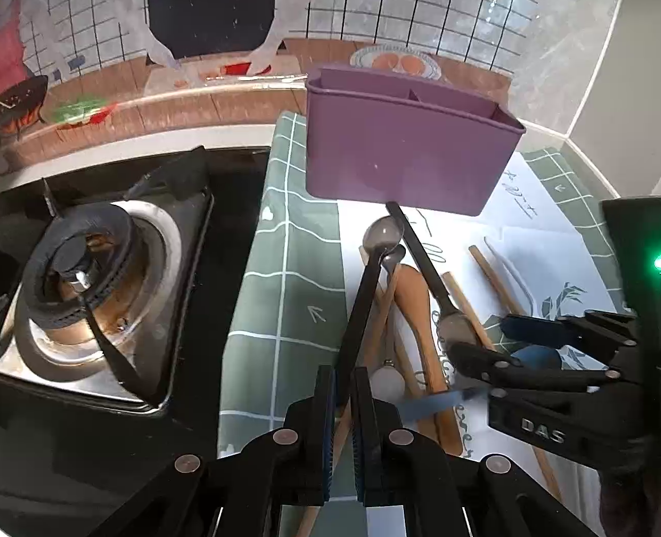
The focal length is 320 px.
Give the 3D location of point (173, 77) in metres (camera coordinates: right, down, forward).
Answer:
(-0.207, -0.253, 0.323)

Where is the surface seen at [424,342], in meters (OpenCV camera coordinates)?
(0.062, 0.048, 0.197)

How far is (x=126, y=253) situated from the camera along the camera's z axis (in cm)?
18.8

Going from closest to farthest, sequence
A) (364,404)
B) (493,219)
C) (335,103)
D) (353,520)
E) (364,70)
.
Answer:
(364,404) < (353,520) < (335,103) < (364,70) < (493,219)

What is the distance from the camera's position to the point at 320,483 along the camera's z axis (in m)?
0.061

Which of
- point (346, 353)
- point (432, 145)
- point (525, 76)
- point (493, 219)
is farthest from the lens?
point (525, 76)

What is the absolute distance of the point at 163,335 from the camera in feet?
0.596

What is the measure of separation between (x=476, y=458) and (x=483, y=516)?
0.425ft

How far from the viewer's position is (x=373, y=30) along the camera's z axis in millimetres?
300

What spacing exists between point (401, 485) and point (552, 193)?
1.463ft

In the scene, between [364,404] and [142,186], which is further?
[142,186]

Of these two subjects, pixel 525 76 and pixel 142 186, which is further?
pixel 525 76

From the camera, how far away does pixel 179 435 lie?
0.489 ft

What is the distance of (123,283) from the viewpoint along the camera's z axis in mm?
185

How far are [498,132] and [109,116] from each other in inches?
18.92

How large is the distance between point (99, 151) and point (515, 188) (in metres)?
0.573

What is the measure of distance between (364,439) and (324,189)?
236 millimetres

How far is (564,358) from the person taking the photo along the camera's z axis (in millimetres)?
201

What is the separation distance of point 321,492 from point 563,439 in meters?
0.100

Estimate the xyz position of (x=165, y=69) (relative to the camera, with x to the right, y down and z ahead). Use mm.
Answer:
(-215, -263, 311)

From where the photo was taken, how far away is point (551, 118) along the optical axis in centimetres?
37.1

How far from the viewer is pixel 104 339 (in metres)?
0.135

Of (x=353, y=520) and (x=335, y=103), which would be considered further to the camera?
(x=335, y=103)
